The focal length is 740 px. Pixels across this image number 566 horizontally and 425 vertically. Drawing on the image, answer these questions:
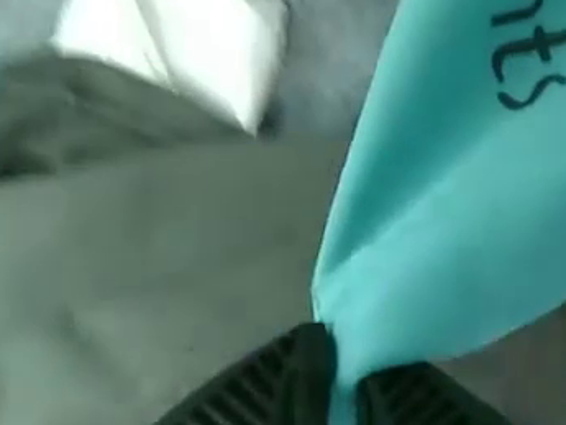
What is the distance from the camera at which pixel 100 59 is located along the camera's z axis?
0.21m

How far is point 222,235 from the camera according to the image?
0.593 ft

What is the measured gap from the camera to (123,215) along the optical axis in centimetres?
19.3

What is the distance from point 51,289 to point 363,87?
0.313ft

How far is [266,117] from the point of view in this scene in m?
0.22

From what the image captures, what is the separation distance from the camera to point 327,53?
0.676 feet

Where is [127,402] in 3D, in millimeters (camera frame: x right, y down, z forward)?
(-34, 42, 169)

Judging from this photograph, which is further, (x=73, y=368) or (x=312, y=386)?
(x=73, y=368)

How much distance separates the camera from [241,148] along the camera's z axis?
0.641ft

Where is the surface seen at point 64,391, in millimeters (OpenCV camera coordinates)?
(-49, 41, 176)

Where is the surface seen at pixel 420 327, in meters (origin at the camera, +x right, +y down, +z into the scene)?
(0.023, 0.019, 0.122)

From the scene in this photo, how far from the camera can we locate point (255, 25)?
0.21 metres

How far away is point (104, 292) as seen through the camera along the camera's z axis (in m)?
0.18

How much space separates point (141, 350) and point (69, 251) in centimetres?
3.6

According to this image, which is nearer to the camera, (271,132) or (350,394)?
(350,394)

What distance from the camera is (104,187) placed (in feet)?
0.65

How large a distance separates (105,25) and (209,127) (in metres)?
0.04

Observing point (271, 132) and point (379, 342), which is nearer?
point (379, 342)

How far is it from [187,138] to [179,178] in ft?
0.07

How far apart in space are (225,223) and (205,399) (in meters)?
0.08

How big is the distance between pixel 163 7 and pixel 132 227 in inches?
2.51
